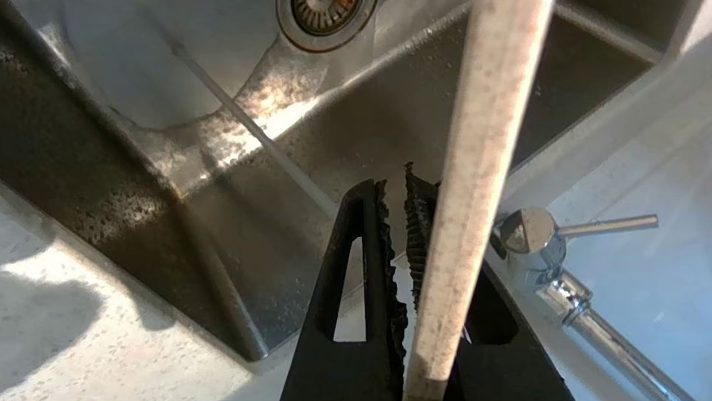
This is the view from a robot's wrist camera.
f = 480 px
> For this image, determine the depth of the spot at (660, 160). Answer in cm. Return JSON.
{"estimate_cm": 54.0}
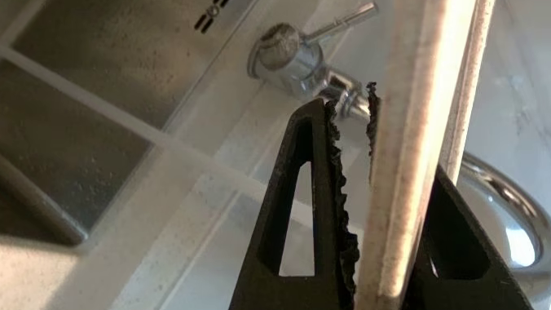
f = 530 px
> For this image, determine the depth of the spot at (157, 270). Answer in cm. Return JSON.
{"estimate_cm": 54.8}
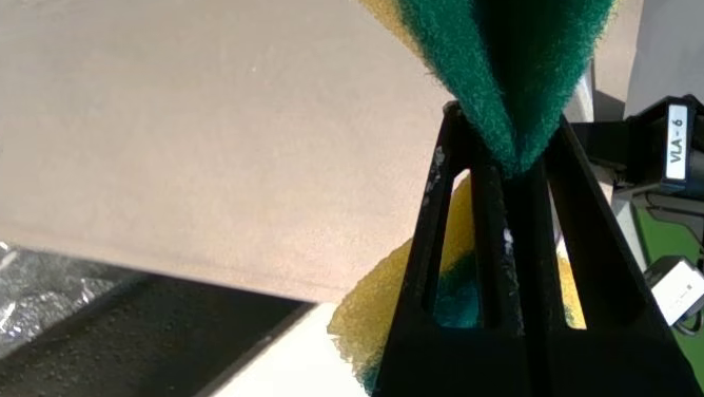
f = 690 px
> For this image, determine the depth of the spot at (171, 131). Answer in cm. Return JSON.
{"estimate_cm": 35.9}
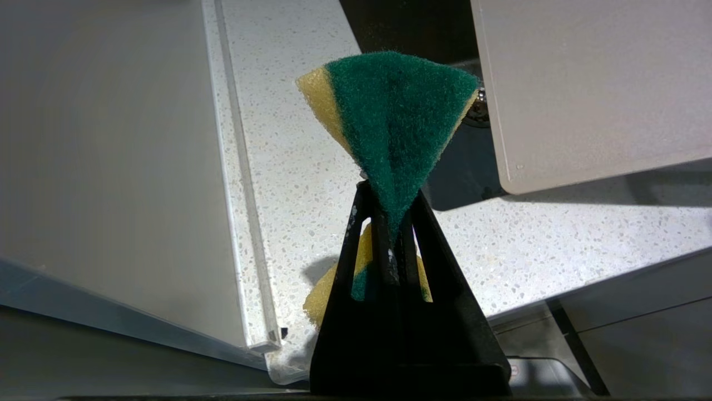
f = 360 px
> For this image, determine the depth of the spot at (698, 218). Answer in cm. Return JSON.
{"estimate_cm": 32.5}
